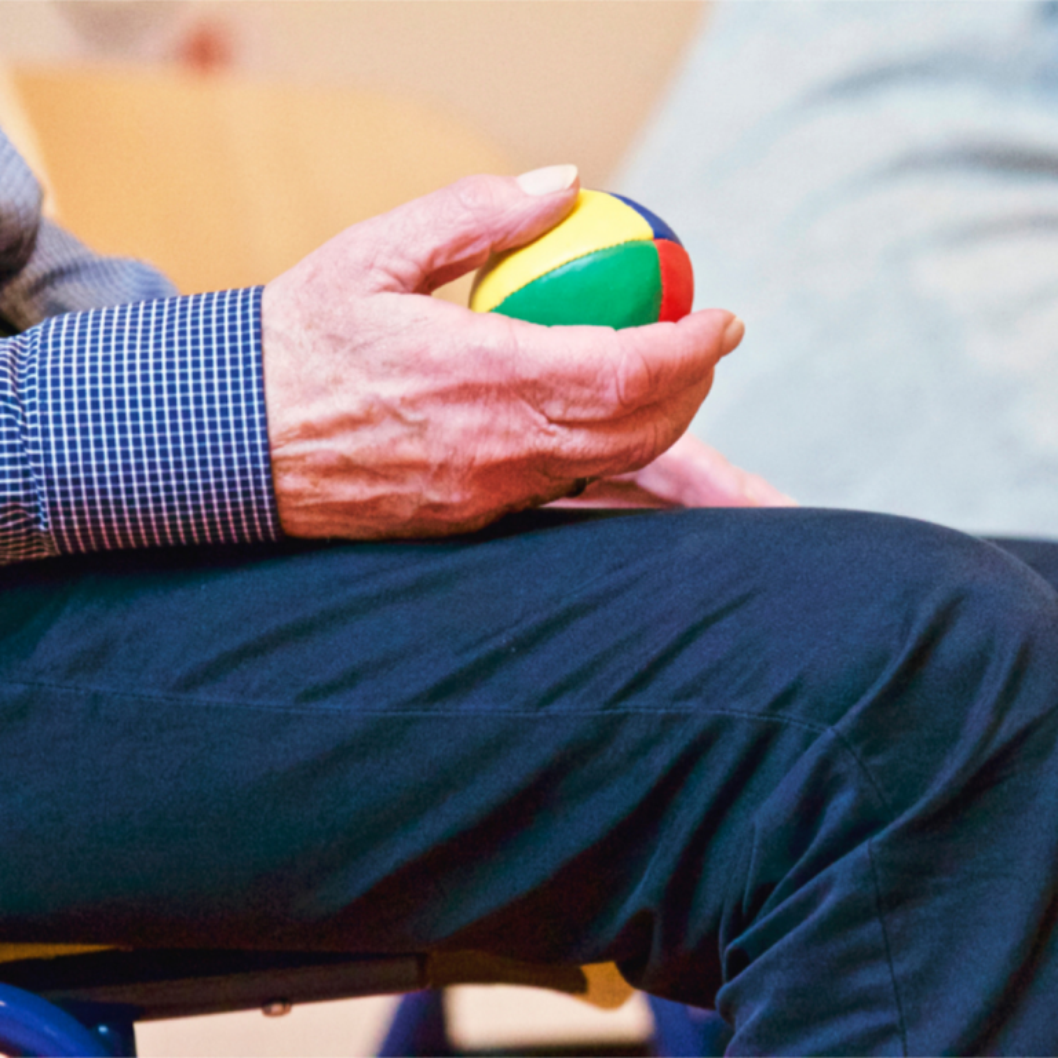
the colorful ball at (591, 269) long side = 2.5 in.
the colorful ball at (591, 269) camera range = 16.6 in.
